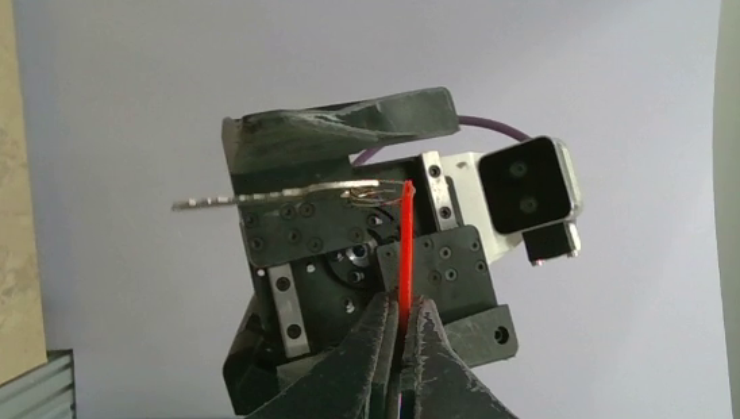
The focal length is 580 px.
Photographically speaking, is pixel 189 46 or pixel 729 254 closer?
pixel 189 46

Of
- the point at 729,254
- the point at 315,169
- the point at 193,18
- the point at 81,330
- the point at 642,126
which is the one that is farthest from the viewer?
the point at 729,254

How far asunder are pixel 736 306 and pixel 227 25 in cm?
207.3

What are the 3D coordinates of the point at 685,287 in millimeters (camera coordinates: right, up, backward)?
(429, -106, -743)

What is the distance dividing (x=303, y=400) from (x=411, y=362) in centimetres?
2.3

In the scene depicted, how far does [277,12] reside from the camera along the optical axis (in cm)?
78.4

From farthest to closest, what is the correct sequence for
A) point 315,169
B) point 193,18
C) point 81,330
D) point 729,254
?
point 729,254, point 81,330, point 193,18, point 315,169

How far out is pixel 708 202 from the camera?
0.732m

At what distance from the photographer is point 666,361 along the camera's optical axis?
0.751m

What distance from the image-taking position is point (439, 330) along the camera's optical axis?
11.5cm

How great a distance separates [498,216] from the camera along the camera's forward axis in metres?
0.284

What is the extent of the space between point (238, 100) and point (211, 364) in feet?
1.203

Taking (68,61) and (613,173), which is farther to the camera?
(68,61)

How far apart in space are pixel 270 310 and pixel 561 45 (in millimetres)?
627

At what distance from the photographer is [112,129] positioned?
82.7 centimetres

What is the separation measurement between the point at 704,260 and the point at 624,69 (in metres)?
0.279

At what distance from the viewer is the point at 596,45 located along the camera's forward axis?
2.403 ft

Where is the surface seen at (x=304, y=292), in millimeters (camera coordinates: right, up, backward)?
(-27, -35, -250)

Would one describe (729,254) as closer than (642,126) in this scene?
No

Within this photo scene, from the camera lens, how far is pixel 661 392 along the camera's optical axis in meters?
0.754

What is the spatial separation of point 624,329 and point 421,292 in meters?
0.611

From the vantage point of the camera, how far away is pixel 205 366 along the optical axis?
0.841 metres

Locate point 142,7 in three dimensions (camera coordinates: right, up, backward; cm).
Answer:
(-30.0, 26.9, -80.8)
